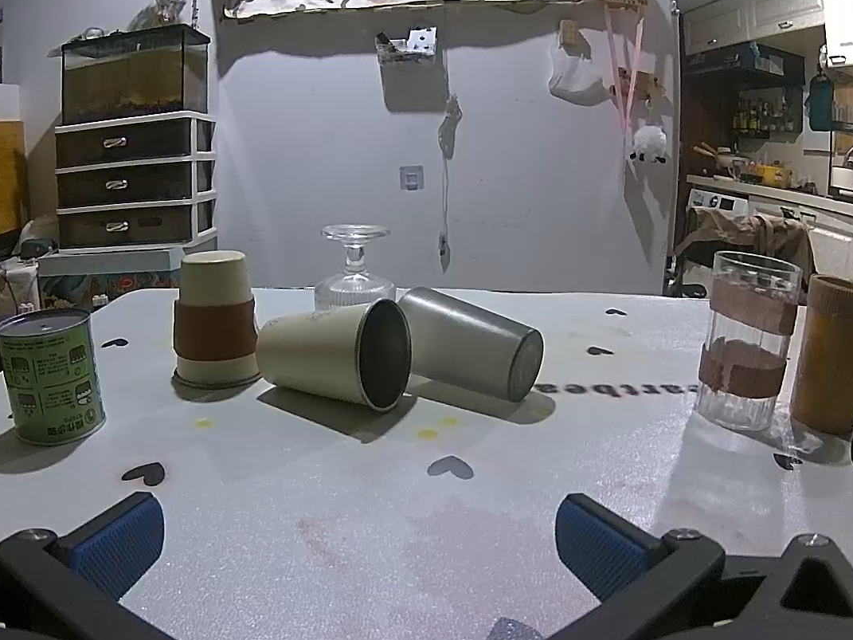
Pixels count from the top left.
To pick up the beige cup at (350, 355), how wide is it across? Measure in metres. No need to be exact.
0.07

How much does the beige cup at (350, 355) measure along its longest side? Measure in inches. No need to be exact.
5

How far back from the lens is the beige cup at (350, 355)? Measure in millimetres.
403

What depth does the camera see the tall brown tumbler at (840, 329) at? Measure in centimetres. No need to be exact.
35

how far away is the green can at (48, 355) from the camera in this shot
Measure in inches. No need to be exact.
14

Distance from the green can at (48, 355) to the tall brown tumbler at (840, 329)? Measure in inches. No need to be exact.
23

